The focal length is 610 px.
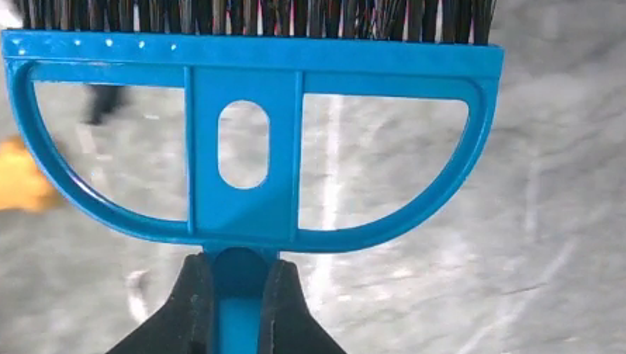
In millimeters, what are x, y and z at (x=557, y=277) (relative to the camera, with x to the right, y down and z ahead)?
(87, 36, 224)

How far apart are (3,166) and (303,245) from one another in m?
0.220

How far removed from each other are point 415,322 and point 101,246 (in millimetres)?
163

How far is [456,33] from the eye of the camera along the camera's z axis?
0.123 meters

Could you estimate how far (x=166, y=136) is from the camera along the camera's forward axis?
277 mm

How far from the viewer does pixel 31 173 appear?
29.2 cm

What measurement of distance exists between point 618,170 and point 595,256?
0.102ft

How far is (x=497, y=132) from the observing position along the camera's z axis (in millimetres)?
222

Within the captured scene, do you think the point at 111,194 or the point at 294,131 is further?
the point at 111,194

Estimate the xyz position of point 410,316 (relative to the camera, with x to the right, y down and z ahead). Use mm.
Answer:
(39, 57, 249)

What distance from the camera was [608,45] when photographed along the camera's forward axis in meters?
0.203

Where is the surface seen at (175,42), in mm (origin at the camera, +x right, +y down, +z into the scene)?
(-28, -27, 123)

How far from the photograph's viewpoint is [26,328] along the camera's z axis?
1.129 feet

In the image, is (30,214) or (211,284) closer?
(211,284)

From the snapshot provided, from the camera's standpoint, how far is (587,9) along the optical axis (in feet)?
0.667

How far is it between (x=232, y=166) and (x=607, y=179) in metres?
0.145

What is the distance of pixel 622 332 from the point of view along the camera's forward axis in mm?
219

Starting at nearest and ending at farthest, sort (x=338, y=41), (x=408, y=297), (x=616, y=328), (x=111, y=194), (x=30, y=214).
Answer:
(x=338, y=41) → (x=616, y=328) → (x=408, y=297) → (x=111, y=194) → (x=30, y=214)

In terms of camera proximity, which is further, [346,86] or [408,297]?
[408,297]

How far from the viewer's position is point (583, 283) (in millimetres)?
221

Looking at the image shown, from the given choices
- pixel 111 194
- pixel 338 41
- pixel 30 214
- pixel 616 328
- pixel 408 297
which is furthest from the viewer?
pixel 30 214

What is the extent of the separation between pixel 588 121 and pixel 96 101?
205 mm

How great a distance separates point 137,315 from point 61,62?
20.6 centimetres
